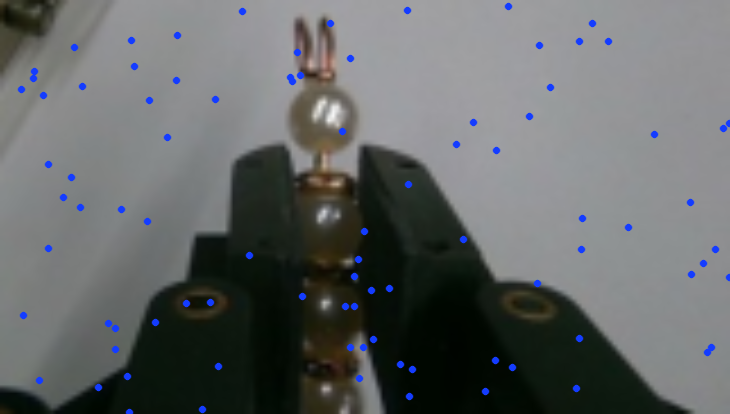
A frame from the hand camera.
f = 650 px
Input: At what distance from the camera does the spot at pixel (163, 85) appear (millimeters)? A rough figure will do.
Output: 179
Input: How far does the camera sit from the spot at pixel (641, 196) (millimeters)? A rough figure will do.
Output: 194
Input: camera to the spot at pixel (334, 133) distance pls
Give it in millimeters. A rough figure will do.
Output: 95
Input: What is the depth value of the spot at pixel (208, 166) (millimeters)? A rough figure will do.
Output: 175
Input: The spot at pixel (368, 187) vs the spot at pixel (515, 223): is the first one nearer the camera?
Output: Yep.
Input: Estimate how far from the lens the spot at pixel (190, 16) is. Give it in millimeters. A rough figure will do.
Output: 186
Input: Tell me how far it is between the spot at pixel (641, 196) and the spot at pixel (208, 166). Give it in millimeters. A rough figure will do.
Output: 120
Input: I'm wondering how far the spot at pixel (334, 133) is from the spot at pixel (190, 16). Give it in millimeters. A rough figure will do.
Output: 112
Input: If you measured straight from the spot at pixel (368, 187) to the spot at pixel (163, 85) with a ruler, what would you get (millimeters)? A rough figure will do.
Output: 106
